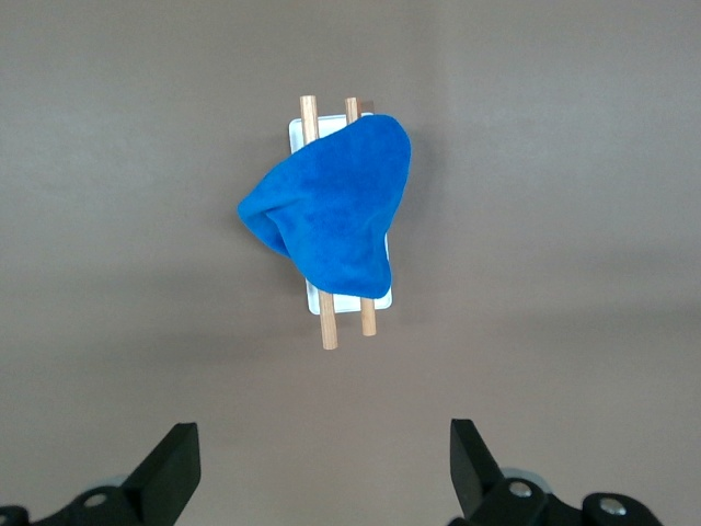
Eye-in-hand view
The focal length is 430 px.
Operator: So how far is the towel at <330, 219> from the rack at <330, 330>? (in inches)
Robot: They're about 4.4 in apart.
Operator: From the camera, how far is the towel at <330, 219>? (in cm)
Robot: Maybe 38.7 cm.
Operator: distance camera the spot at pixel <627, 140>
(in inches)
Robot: About 20.4 in from the camera.
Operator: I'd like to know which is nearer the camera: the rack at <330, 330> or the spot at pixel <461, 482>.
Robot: Closer: the spot at pixel <461, 482>
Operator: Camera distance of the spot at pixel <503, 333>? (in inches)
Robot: Maybe 21.9 in.
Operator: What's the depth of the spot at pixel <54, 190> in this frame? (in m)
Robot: Roughly 0.518 m from the viewpoint.
